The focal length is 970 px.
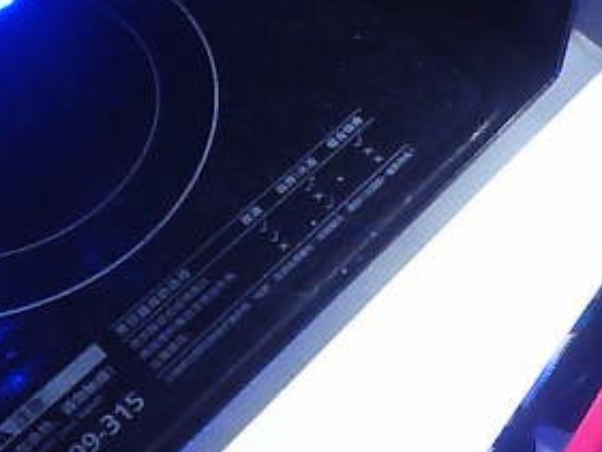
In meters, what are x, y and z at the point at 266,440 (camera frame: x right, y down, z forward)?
(-0.011, 0.070, 0.326)

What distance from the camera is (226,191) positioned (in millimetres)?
344

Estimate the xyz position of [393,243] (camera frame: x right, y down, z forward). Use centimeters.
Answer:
(3.1, 0.6, 33.2)

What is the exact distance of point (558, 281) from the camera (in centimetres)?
35.4

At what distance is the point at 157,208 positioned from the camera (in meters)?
0.342

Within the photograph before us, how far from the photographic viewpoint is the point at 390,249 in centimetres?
33.2

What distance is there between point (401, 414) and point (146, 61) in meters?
0.163

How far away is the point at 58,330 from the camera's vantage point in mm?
321

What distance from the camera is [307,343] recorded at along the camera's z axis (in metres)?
0.325

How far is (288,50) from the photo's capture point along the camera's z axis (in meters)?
0.370

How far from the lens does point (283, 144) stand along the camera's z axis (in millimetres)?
351

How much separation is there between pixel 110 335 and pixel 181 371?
0.027m

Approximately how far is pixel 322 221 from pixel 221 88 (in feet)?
0.228

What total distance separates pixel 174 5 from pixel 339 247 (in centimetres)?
12.8

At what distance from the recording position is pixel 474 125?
345 mm

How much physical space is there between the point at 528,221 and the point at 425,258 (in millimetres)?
43

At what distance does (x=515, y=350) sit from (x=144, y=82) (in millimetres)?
169

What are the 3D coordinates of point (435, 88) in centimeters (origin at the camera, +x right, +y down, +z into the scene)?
(5.0, -5.1, 35.4)
